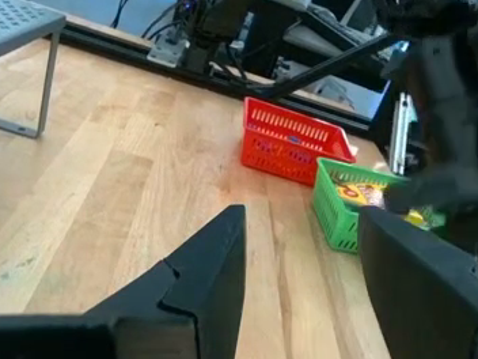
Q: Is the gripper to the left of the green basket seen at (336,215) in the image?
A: Yes
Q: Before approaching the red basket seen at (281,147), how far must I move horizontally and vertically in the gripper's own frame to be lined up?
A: In the gripper's frame, pointing the fingers straight at the red basket seen at (281,147) calls for a shift of 1.2 centimetres right and 14.0 centimetres down.
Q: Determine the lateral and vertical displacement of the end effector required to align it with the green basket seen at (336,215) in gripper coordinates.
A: It's 6.7 centimetres right and 17.9 centimetres down in the gripper's frame.
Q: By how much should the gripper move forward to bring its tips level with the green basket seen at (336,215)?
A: That'd be 32.1 centimetres.
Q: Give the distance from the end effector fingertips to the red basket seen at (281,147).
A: Estimated at 44.7 centimetres.
